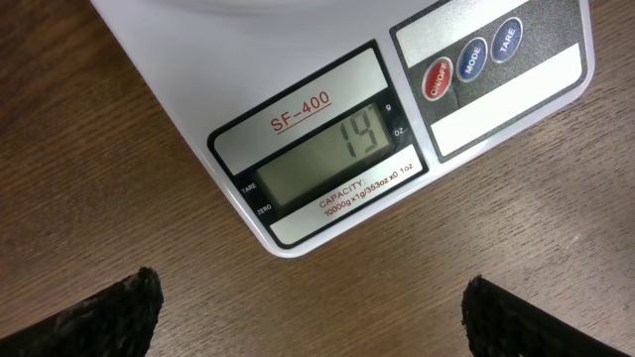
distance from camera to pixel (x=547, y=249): 17 centimetres
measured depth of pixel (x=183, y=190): 14 centimetres
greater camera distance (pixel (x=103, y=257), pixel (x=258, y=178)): Pixel (x=103, y=257)
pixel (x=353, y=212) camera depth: 13 centimetres
